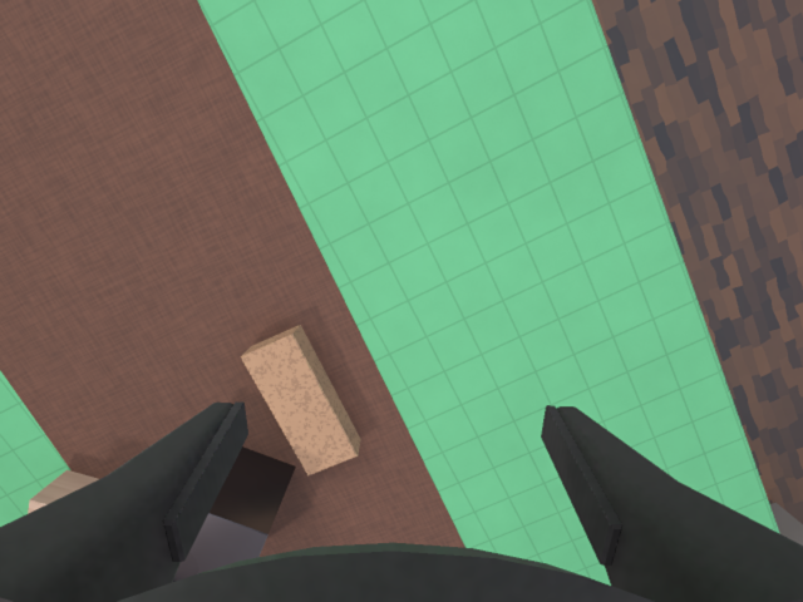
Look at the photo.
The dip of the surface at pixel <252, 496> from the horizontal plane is 90°.
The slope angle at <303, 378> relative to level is 0°.
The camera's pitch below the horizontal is 76°.
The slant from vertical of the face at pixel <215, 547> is 90°.
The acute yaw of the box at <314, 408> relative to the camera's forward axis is 27°.
